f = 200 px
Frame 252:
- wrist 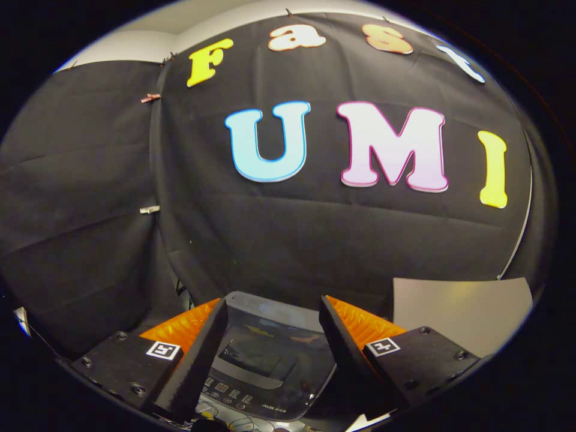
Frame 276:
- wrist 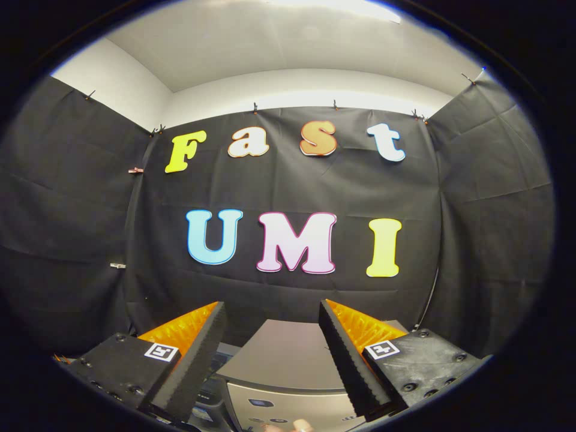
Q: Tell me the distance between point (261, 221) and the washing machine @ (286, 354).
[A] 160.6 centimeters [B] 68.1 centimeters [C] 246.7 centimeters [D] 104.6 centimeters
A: B
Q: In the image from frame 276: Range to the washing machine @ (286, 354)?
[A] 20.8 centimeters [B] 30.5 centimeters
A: B
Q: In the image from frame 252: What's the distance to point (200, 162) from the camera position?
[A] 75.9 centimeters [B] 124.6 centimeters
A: A
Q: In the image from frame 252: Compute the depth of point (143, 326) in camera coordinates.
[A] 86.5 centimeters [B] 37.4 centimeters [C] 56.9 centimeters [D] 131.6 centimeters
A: A
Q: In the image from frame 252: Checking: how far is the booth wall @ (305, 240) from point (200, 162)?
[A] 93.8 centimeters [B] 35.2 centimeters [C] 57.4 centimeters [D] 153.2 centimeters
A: C
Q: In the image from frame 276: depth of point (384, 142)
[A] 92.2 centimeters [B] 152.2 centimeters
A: A
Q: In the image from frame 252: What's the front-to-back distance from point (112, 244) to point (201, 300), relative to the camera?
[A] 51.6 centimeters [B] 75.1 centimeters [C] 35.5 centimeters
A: C
